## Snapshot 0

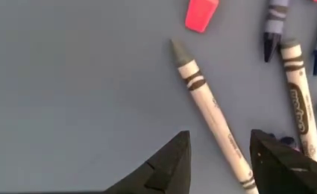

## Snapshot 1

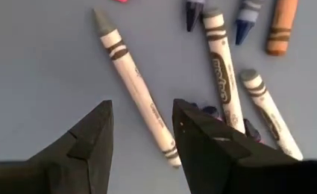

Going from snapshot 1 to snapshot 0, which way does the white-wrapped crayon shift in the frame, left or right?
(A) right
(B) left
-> (A) right
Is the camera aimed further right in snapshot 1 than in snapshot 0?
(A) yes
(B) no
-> (A) yes
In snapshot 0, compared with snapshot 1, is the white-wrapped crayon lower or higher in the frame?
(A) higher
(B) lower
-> (B) lower
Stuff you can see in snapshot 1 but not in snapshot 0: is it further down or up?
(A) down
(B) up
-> (A) down
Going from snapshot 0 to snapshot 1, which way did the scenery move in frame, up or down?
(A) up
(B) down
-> (A) up
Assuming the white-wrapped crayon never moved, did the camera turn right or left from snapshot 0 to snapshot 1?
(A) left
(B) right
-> (B) right
